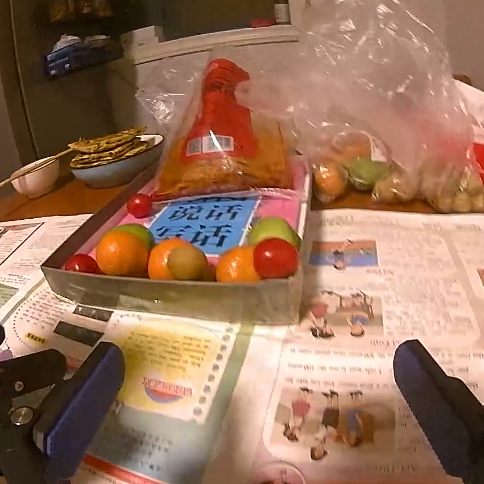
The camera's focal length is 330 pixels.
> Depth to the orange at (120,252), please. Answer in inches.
8.7
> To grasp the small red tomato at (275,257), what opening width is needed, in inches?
1.1
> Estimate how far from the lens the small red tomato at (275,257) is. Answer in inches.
7.8
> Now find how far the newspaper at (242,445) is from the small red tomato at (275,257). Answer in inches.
4.4
